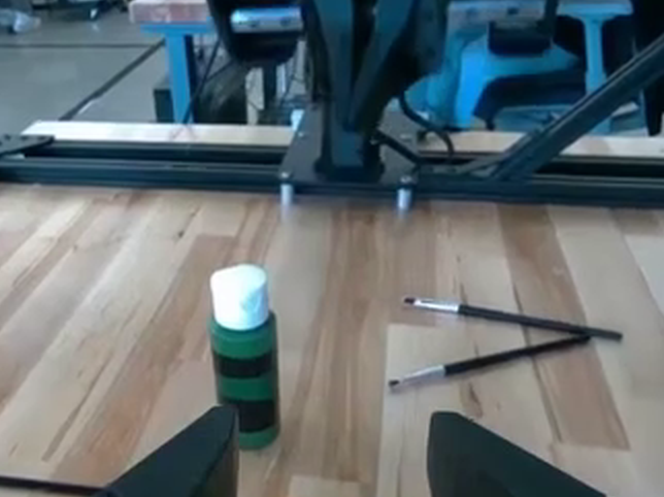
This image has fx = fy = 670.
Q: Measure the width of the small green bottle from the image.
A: About 3.2 cm, judging by the image.
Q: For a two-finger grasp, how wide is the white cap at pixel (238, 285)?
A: Best guess: 2.5 cm.
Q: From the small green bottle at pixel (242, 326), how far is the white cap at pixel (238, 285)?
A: Roughly 2.0 cm.
